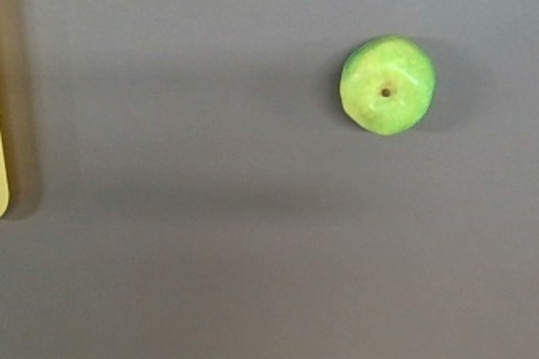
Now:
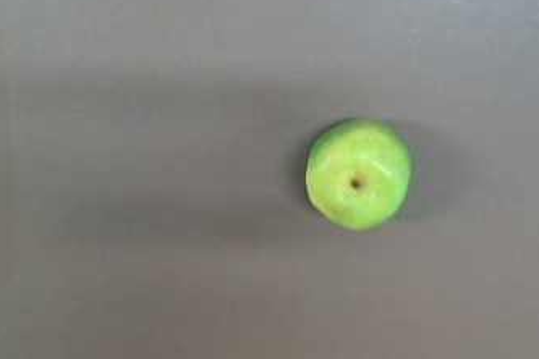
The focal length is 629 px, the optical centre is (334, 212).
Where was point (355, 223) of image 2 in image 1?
[385, 130]
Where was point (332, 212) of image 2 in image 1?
[364, 119]
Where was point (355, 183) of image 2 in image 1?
[385, 91]
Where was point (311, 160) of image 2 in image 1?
[345, 72]
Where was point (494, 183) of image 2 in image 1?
[512, 93]
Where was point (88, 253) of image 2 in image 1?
[143, 171]
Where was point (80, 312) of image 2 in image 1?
[137, 226]
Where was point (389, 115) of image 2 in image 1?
[414, 32]
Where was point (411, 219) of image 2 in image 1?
[436, 129]
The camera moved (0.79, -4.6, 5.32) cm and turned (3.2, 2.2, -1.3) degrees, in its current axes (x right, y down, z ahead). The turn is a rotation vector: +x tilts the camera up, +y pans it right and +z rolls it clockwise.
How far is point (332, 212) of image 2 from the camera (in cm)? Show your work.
Same point in image 1: (364, 119)
Lens distortion: small
Without the rotation = (364, 119) rotated by (-3.2, -2.2, 1.3) degrees = (341, 155)
Parallax in y = 155 − 212 = -57 px
Pixels from centre = 155 − 212 = -57 px
Depth = (focal length × move down − pixels from centre × move ahead) / parallax = (629 × (-4.6) − (-57) × 5.32) / (-57) = (-2893.4 − (-303.24)) / (-57) = -2590.16 / (-57) = 45.4 cm
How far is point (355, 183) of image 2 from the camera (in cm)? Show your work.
Same point in image 1: (385, 91)
Lens distortion: small
Without the rotation = (385, 91) rotated by (-3.2, -2.2, 1.3) degrees = (363, 128)
Parallax in y = 128 − 183 = -55 px
Pixels from centre = 128 − 212 = -84 px
Depth = (focal length × move down − pixels from centre × move ahead) / parallax = (629 × (-4.6) − (-84) × 5.32) / (-55) = (-2893.4 − (-446.88)) / (-55) = -2446.52 / (-55) = 44.5 cm
